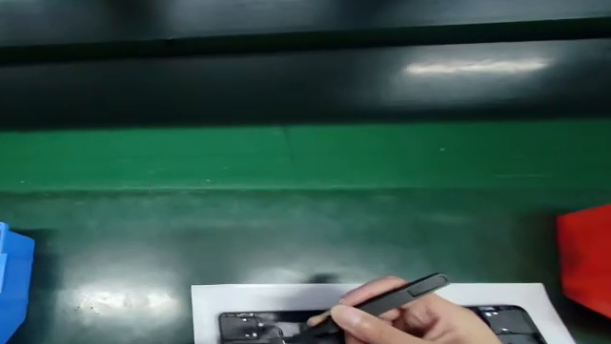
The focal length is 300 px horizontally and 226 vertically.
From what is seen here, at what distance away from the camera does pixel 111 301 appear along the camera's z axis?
8.86 inches

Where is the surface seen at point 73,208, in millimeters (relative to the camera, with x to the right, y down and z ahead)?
(-233, 51, 258)

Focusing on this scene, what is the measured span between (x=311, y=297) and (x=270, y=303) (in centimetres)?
3.6

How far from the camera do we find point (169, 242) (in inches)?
10.70

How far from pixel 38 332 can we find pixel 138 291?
0.326 feet

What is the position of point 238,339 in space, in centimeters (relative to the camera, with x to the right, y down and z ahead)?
(-5.0, 18.2, 24.5)

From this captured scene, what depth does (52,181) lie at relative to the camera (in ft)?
0.874

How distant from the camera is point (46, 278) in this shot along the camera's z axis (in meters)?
0.213

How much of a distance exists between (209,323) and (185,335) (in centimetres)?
2.4

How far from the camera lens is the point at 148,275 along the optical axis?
24.9cm

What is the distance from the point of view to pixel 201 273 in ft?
0.873

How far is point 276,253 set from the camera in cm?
30.2

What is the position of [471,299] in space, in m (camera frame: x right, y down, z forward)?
(0.123, 0.141, 0.330)

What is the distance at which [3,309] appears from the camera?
0.501 ft

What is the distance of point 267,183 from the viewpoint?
1.135 feet
